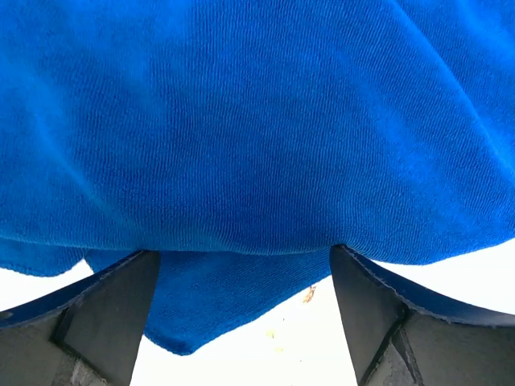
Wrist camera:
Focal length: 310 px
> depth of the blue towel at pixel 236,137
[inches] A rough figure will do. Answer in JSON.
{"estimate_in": 5}
